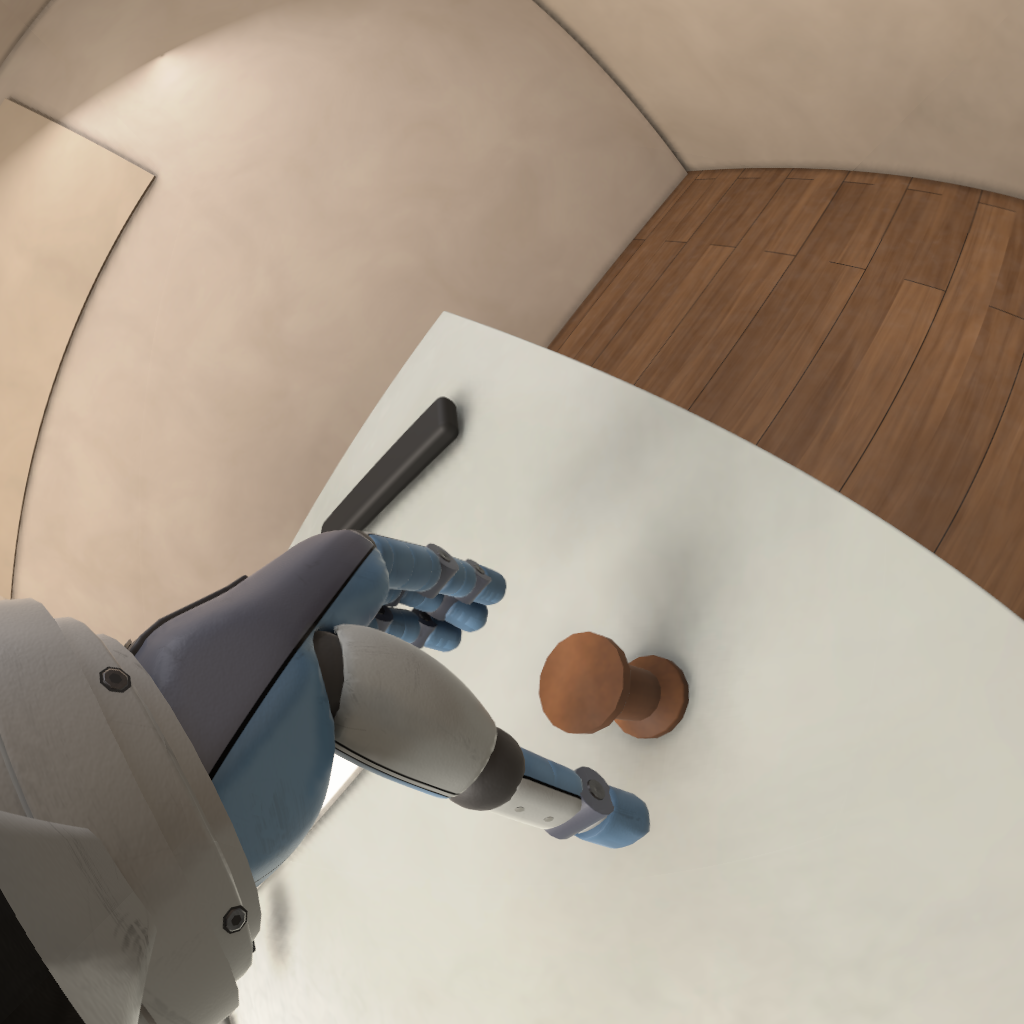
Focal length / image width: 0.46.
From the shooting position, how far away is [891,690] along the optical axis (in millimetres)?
116

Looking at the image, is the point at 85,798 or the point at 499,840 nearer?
the point at 85,798

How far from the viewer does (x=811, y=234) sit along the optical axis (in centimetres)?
105.1

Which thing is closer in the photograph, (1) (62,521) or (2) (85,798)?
(2) (85,798)

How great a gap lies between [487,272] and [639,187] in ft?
2.533

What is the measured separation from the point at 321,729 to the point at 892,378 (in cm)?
115.7

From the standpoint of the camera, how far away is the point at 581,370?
1.026ft

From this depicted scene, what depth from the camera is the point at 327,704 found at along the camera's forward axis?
67 mm

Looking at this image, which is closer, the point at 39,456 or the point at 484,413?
the point at 484,413

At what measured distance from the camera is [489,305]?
1.621 meters

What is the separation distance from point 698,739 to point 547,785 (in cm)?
10.3

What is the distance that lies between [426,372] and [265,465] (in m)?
1.303

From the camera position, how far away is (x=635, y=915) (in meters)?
0.139

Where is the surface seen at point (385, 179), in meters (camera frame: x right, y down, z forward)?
(-0.412, -1.083, 1.249)

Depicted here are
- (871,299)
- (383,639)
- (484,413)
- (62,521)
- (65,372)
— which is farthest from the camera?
(62,521)

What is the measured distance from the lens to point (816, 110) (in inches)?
34.09

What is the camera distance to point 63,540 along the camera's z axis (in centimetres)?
127.3

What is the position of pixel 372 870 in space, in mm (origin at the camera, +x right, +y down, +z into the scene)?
(-96, 246, 252)

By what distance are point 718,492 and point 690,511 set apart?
0.016 m

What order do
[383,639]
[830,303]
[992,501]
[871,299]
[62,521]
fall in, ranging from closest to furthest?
1. [383,639]
2. [992,501]
3. [871,299]
4. [830,303]
5. [62,521]

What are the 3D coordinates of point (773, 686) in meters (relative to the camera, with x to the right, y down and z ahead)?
(0.097, 0.065, 0.150)

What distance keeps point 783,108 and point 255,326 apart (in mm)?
1879

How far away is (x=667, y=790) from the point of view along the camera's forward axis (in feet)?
0.524
